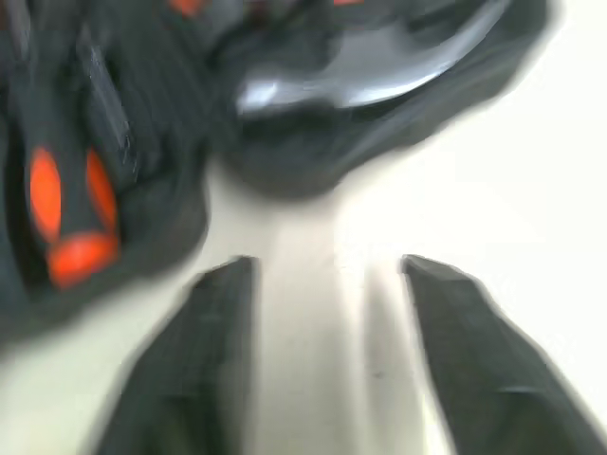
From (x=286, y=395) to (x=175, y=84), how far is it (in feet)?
0.39

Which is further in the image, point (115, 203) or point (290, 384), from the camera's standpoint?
point (115, 203)

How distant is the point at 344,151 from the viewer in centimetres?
12.3

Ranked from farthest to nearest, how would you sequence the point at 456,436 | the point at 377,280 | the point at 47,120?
1. the point at 47,120
2. the point at 377,280
3. the point at 456,436

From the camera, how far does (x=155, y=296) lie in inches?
5.01

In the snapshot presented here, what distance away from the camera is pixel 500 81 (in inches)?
5.31

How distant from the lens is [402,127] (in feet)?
0.41

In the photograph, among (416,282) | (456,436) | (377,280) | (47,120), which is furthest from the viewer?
(47,120)

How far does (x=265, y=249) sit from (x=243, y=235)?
10mm

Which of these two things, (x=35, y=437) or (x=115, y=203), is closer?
(x=35, y=437)

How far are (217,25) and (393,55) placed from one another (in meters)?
0.08

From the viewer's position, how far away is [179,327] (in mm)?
68

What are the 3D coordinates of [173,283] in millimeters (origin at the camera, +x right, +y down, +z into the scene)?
(-44, 18, 129)

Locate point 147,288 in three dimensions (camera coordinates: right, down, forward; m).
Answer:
(-0.053, 0.020, 0.129)

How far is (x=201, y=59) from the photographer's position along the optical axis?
15.1 centimetres

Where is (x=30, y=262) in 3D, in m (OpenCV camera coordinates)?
(-0.091, 0.011, 0.125)

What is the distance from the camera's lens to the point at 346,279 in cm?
12.1

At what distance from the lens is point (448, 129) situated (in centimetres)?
14.2

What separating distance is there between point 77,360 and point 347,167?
10.8cm

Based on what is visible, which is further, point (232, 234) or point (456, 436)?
point (232, 234)

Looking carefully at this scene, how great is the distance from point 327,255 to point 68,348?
90 millimetres

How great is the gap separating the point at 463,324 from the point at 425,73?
0.09 m

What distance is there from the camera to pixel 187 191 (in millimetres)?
122
